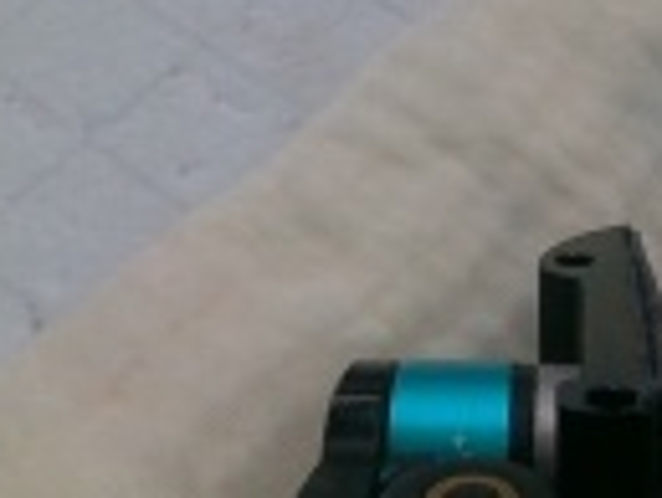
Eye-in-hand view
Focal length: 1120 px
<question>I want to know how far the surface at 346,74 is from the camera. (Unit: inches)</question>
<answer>5.8 inches</answer>
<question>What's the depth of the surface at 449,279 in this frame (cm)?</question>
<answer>11.2 centimeters</answer>
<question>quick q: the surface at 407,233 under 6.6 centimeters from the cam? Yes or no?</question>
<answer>No</answer>
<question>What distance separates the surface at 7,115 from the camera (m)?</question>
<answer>0.151 meters</answer>
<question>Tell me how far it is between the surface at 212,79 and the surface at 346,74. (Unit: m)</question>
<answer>0.017 meters</answer>
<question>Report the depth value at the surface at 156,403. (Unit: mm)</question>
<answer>104 millimeters</answer>
